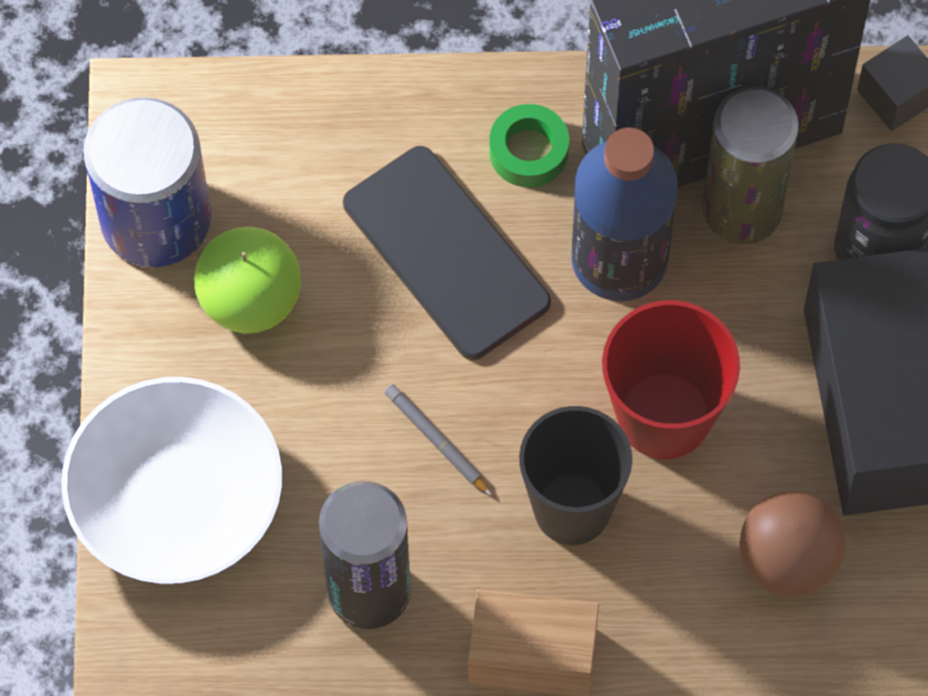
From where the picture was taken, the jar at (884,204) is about 2.27 m away.
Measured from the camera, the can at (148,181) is 2.27 m away.
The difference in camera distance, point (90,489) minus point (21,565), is -0.96 m.
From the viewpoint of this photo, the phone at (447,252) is 2.36 m away.
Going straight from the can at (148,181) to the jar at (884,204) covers 0.47 m.
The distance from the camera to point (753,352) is 2.34 m.
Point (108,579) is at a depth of 2.29 m.
